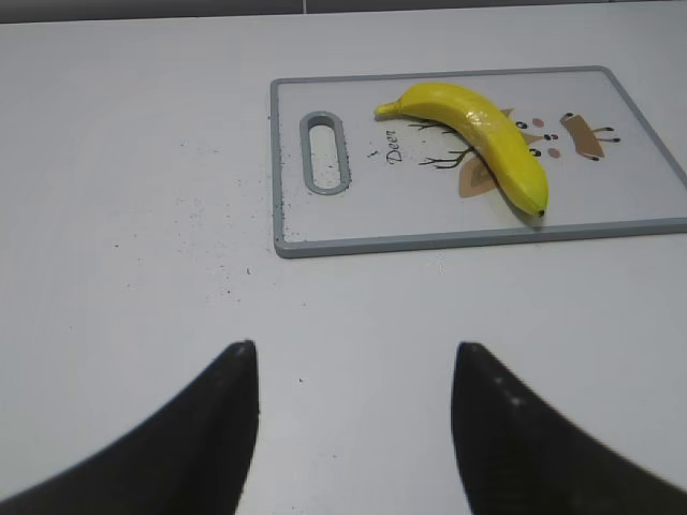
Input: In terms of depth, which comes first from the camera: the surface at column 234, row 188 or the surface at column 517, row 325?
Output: surface at column 517, row 325
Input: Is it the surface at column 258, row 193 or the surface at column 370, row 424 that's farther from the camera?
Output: surface at column 258, row 193
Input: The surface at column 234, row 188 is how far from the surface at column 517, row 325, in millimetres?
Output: 261
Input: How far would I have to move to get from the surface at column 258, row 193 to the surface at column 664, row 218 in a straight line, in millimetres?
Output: 338
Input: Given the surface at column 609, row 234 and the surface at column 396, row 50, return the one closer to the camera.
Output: surface at column 609, row 234
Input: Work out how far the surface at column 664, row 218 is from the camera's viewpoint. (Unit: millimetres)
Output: 432
